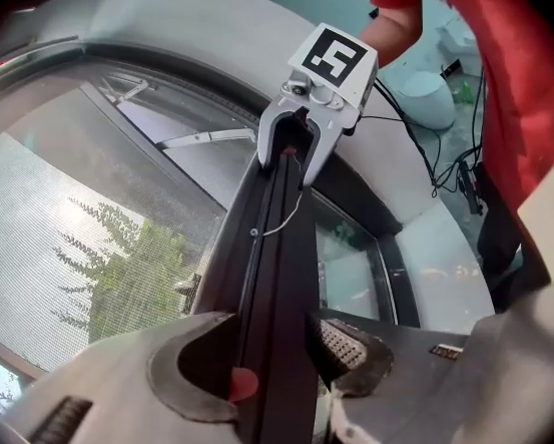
1. What's the distance from my viewpoint to the spot at x=251, y=275? No need to be exact.
The camera is 11 cm from the spot at x=251, y=275.
2. Is the spot at x=189, y=120 nearer than 86 cm to the camera or not? Return a boolean.
true
3. does the spot at x=241, y=238 sit further than 20 cm away from the lens
Return a boolean.
false
4. is the spot at x=167, y=207 more distant from the lens than the spot at x=234, y=120
Return a boolean.
true
5. Estimate the camera's range to the spot at x=261, y=325. No need to be exact.
Around 9 cm.
